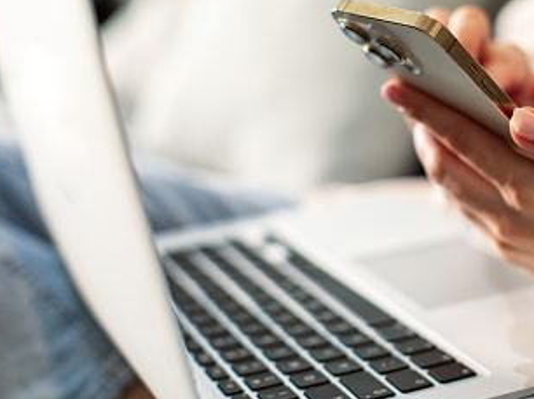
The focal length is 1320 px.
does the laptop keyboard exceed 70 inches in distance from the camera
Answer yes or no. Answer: No
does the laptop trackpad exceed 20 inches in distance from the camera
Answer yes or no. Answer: Yes
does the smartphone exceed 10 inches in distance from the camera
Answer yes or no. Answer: Yes
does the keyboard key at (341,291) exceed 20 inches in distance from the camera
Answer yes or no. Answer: Yes
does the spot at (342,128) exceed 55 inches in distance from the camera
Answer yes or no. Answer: No
